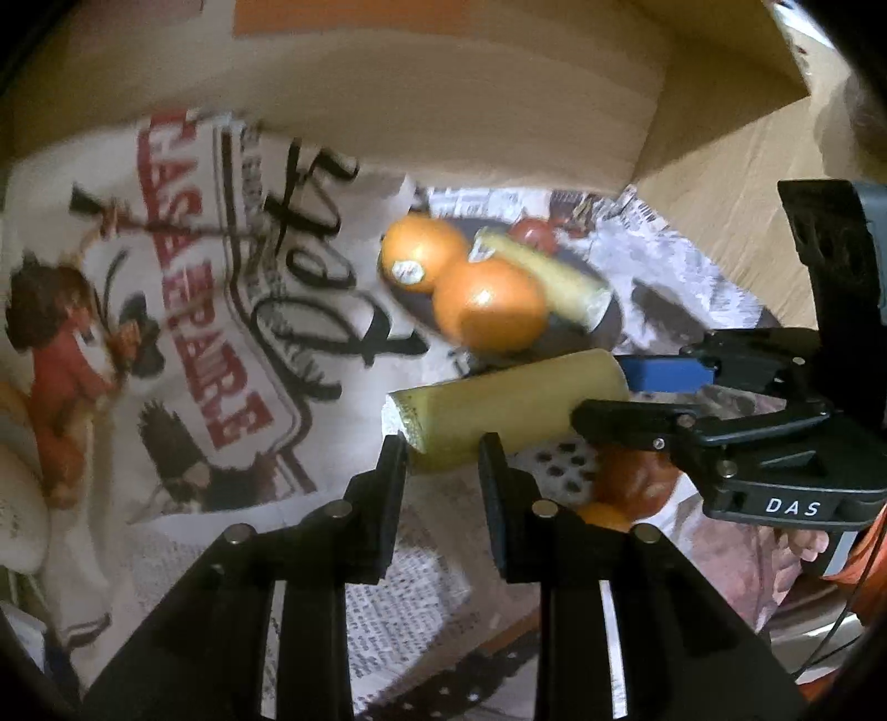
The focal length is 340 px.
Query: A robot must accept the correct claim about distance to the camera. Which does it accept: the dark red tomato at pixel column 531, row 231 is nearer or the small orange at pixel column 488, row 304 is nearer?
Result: the small orange is nearer
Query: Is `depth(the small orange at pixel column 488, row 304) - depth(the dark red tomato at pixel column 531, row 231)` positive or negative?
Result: negative
